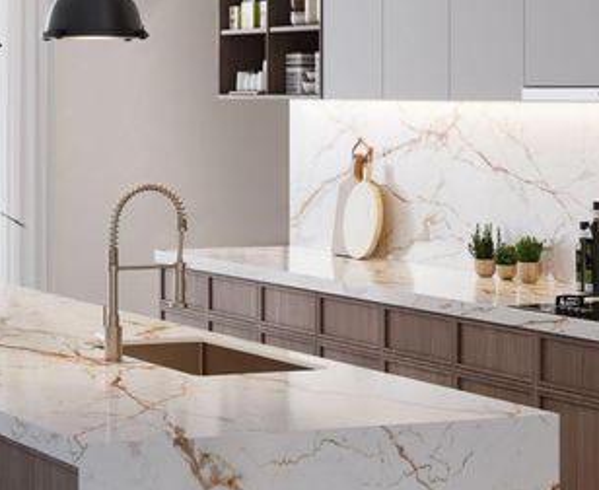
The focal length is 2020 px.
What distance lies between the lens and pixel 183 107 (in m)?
10.9

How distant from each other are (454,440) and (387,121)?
4156mm

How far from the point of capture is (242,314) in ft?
26.9

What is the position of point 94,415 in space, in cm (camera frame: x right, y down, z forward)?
(-43, 36, 425)

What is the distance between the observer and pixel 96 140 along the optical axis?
10.8 metres

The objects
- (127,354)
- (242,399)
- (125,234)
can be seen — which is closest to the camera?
(242,399)

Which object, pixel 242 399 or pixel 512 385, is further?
pixel 512 385

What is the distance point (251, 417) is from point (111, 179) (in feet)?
21.7

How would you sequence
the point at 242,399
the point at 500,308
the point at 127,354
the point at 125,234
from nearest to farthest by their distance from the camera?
the point at 242,399 < the point at 127,354 < the point at 500,308 < the point at 125,234

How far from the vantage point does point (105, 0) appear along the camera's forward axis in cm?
518

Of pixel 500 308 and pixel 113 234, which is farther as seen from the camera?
pixel 500 308

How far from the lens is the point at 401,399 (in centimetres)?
453

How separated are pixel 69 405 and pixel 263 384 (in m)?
0.57

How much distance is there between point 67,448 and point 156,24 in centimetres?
700

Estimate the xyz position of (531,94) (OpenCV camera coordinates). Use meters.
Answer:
(0.79, -0.51, 6.90)

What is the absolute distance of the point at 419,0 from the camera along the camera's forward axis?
24.9 ft

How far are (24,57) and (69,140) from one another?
492 mm

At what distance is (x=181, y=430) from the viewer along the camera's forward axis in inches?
161

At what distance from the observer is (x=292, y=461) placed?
4.12 m

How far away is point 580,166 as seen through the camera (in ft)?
23.5

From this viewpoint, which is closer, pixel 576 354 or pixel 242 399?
pixel 242 399

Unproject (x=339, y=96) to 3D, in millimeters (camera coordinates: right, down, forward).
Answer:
(160, -596, 8177)

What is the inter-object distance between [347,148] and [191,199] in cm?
244
